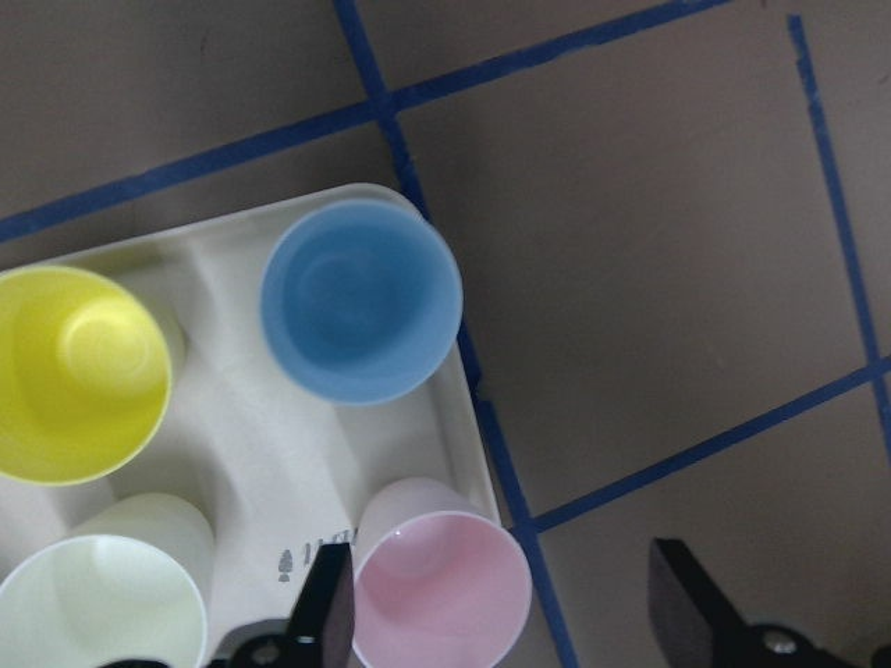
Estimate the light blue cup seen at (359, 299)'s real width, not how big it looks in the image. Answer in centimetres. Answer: It's about 7.7 centimetres across.
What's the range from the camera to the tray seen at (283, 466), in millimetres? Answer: The tray seen at (283, 466) sits about 326 millimetres away.
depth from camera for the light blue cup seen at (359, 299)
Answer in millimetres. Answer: 324 millimetres.
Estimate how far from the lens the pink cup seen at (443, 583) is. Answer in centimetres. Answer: It's 33.7 centimetres away.
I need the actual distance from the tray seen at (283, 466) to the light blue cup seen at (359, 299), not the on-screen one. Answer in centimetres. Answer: About 9.3 centimetres.
